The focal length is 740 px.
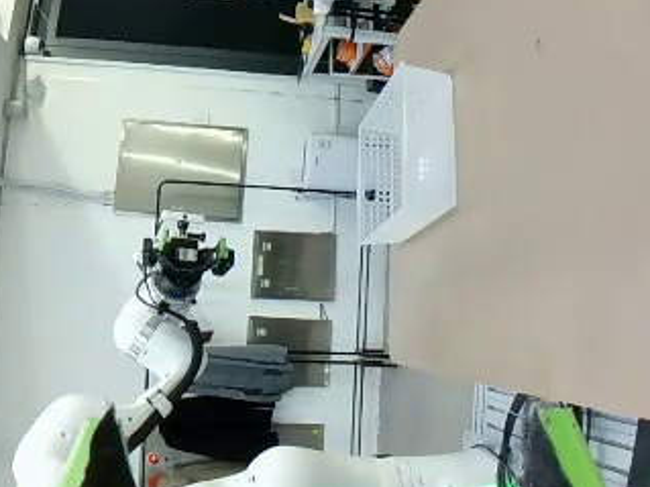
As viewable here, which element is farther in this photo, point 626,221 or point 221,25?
point 221,25

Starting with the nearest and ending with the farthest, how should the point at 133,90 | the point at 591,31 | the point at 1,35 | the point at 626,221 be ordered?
the point at 626,221, the point at 591,31, the point at 1,35, the point at 133,90

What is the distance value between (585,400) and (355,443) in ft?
12.156

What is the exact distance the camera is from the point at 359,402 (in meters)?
4.189

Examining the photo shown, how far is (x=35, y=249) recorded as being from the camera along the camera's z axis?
12.972 feet

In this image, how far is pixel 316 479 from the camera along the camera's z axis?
0.955 m

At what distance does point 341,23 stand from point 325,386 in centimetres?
203.5

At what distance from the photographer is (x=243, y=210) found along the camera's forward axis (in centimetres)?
419.9

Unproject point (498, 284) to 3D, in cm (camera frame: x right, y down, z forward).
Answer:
(19.2, 4.6, 80.8)

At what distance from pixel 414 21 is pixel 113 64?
3406 mm

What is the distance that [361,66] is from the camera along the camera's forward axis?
352.1 cm

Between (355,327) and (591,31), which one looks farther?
(355,327)

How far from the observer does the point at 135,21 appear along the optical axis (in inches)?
170.74

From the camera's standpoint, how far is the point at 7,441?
12.401ft

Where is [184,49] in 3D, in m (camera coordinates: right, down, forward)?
(-0.862, -1.180, 4.375)

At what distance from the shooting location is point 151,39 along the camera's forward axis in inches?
171.27

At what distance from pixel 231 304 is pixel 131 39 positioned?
1.733 metres

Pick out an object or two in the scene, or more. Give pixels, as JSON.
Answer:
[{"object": "basket", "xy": [402, 155]}]
